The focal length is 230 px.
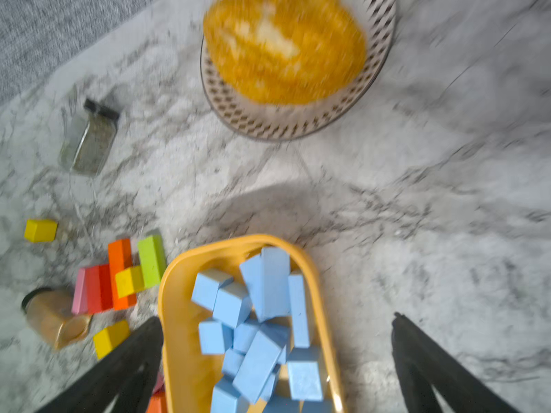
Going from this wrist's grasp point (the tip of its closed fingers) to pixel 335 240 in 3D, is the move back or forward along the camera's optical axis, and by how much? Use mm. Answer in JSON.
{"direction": "forward", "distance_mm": 142}

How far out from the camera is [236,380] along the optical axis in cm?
23.4

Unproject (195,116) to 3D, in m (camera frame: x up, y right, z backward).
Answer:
(0.117, -0.111, -0.320)

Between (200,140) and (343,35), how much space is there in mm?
208

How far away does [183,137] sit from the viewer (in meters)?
0.326

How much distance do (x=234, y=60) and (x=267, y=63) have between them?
35mm

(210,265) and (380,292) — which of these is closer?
(380,292)

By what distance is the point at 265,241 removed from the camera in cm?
19.8

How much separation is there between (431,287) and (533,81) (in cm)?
18.1

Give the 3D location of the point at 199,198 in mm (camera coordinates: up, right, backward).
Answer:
(11, -102, -309)

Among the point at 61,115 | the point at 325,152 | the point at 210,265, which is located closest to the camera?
the point at 325,152

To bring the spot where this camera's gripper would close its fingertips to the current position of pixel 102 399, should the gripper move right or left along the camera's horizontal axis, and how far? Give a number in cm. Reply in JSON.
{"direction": "left", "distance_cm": 5.0}

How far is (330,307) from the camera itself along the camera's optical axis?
0.236 m

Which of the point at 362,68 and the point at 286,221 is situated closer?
the point at 362,68

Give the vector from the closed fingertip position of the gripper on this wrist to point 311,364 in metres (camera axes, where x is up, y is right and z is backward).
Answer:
(-0.084, 0.031, -0.113)

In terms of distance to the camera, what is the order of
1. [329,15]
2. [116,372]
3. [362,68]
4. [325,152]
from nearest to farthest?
1. [116,372]
2. [329,15]
3. [362,68]
4. [325,152]

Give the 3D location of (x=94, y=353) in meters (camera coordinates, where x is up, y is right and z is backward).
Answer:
(-0.211, -0.279, -0.365)

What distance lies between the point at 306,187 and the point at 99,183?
356mm

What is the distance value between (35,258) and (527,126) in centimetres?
72.8

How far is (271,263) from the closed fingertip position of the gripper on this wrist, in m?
0.132

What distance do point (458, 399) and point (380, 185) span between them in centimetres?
18.2

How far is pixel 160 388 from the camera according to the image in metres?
0.305

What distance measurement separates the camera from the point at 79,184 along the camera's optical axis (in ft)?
1.346

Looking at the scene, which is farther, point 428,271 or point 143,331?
point 428,271

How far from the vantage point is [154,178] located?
0.342m

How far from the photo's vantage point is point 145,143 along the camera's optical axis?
35.4cm

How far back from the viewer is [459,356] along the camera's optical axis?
0.639 ft
